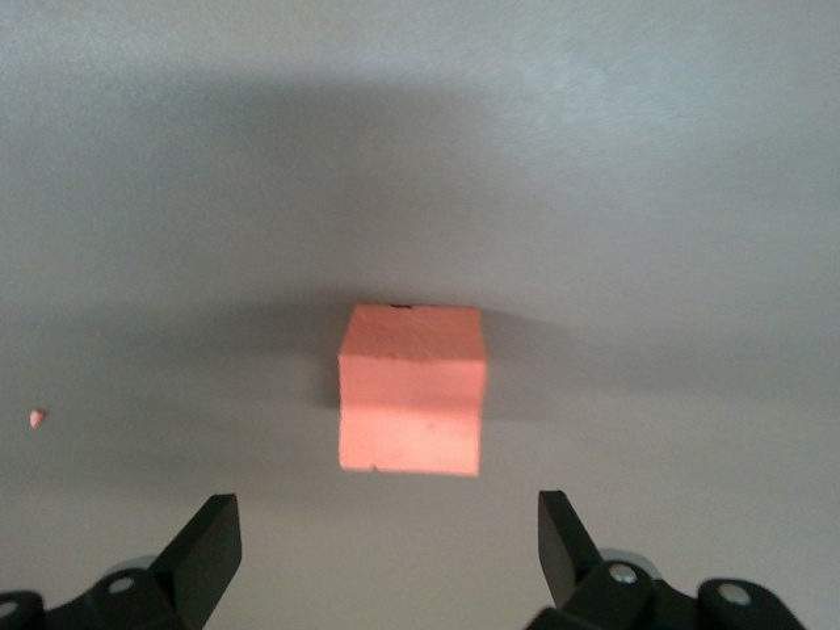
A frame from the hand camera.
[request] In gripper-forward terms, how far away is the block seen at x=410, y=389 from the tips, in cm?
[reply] 6.5 cm
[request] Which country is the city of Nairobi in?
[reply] Nairobi is in Kenya.
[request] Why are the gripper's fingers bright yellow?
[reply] They're black, not yellow.
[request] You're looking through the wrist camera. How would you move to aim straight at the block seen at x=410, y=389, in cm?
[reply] 0.6 cm to the right; 2.0 cm up
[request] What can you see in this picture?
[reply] There is a salmon-coloured block, a tiny bit of similar colour to its left, and two dark gripper fingers over a plain grey surface.
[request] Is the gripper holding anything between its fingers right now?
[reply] No, the fingers are open and nothing is held between them.
